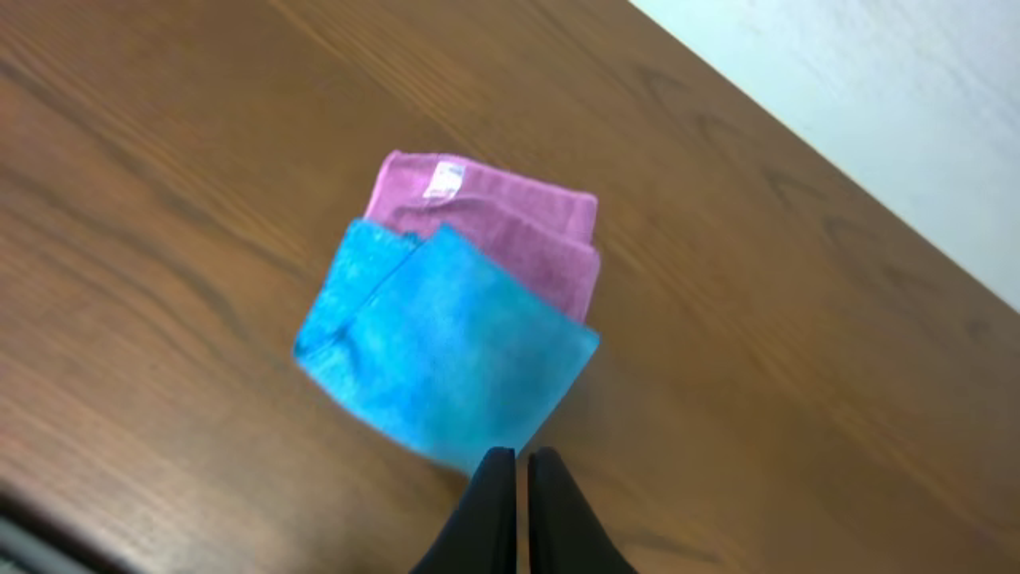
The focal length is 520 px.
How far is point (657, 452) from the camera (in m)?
0.429
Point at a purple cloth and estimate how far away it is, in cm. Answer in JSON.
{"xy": [526, 220], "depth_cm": 38.4}
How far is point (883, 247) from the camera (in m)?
0.637
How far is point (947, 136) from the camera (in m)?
0.594
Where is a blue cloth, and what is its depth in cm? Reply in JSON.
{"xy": [434, 348], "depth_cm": 32.6}
